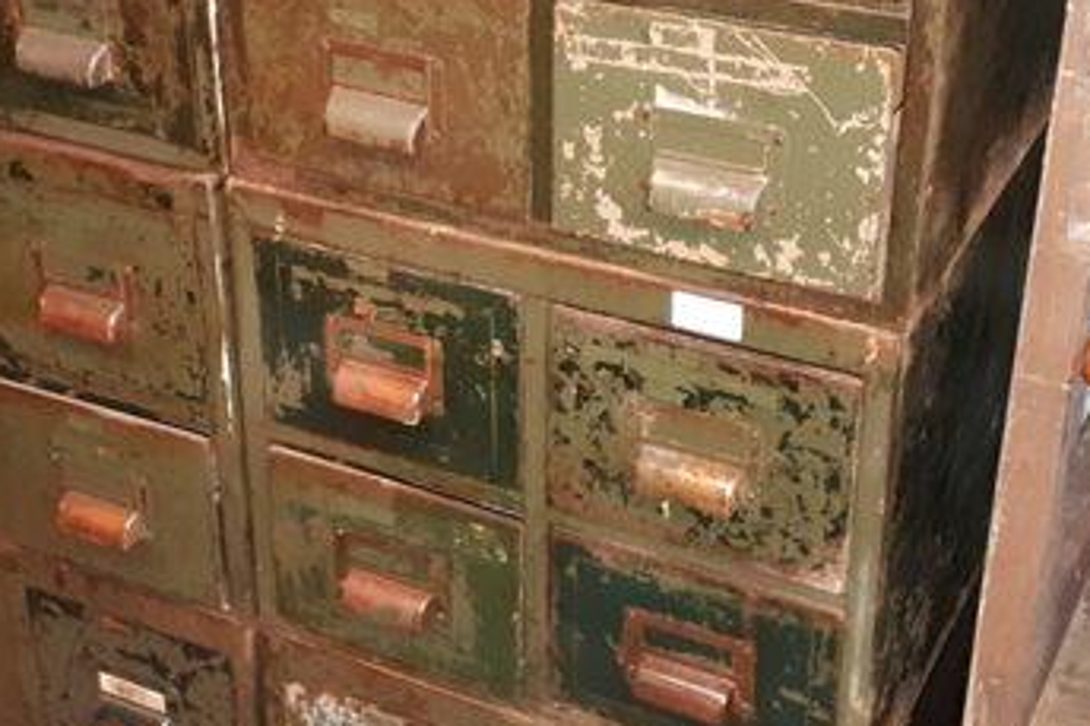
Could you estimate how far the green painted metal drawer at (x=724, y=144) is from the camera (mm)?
The depth is 1724 mm.
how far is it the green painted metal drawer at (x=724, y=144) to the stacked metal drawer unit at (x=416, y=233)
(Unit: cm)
Approximately 23.4 cm.
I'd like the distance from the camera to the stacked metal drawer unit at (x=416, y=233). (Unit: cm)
I'd estimate 186.4 cm.
